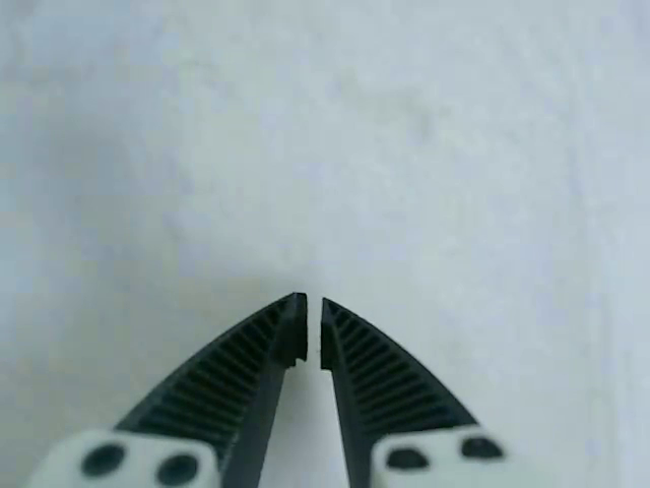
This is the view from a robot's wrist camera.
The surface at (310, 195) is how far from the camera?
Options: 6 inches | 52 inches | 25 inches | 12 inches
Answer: 6 inches
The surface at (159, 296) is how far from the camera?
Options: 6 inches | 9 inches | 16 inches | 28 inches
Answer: 6 inches
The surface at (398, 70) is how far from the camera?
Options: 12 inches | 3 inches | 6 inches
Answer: 6 inches
